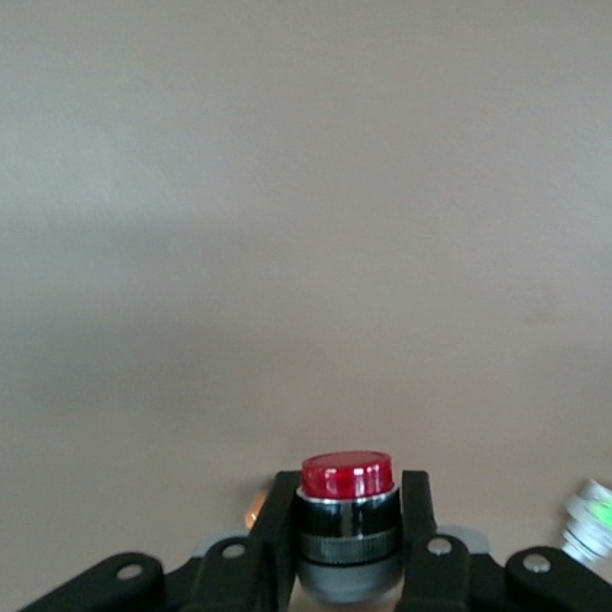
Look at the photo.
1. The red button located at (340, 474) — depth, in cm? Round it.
13 centimetres.
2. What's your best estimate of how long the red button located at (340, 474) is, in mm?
22 millimetres.
